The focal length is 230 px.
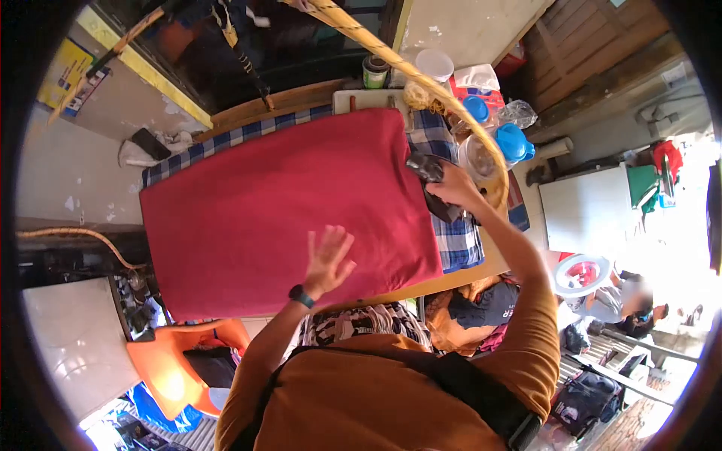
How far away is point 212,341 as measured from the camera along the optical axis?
73.8 centimetres

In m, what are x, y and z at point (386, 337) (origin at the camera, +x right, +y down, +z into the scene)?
(0.025, 0.194, 0.340)

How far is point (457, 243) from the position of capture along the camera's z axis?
23.44 inches

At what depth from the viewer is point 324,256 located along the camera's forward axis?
504 millimetres

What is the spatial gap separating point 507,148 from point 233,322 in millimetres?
1159

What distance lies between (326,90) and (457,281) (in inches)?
28.04

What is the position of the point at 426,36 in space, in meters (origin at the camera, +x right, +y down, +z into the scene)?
(0.126, -0.407, 0.391)

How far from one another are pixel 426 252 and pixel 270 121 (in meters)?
0.552

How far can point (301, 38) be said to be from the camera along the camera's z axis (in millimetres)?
937

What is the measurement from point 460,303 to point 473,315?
0.062m

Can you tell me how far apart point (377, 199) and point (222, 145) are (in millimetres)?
478

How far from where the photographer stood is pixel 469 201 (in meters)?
0.413

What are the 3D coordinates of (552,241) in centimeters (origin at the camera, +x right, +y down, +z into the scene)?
(139.7, 17.6, 137.2)

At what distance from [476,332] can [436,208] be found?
1.840ft

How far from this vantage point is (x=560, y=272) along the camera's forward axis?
108.0 centimetres

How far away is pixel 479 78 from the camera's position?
0.512 m

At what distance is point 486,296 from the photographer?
70.1 centimetres

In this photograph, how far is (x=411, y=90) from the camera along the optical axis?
54.2 centimetres
